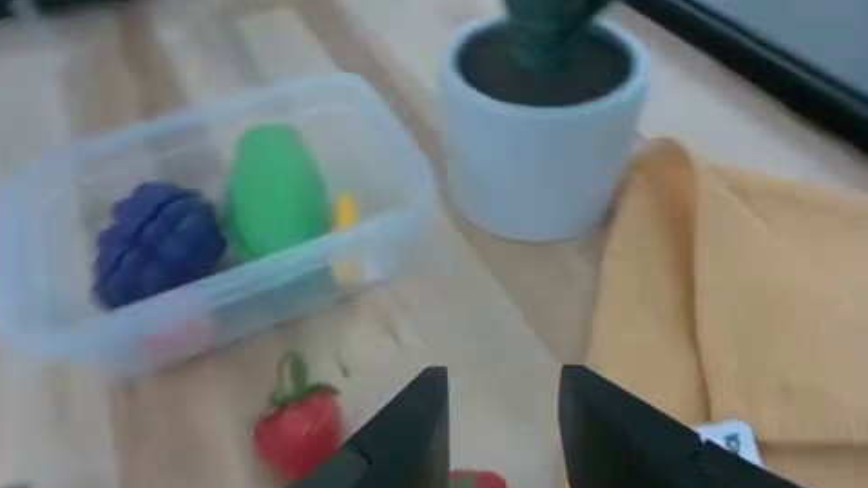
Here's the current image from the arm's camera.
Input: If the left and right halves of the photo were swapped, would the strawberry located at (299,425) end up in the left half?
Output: No
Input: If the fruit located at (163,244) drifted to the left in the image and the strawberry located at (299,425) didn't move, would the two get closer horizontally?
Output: No
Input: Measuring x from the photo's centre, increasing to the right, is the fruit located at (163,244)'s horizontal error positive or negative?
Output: Negative
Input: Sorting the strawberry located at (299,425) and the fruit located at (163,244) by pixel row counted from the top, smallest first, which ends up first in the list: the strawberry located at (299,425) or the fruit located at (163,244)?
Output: The fruit
